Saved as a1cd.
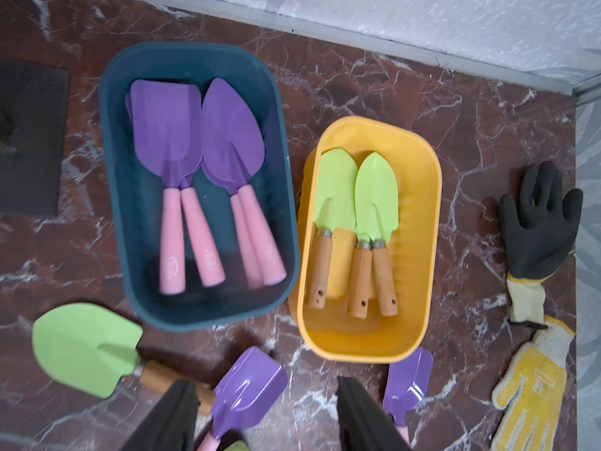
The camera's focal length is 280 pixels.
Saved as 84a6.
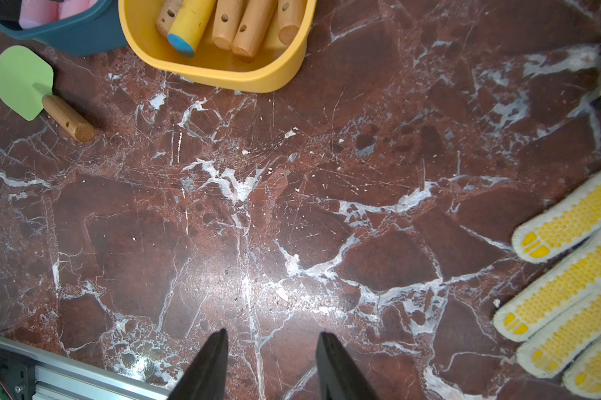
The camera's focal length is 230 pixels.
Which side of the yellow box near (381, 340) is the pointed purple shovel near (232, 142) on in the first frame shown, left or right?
Left.
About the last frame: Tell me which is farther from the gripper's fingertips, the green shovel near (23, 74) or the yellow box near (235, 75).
The green shovel.
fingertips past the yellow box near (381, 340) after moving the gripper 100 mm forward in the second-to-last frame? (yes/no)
No.
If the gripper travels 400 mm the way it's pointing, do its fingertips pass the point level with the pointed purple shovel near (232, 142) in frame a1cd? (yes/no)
Yes.
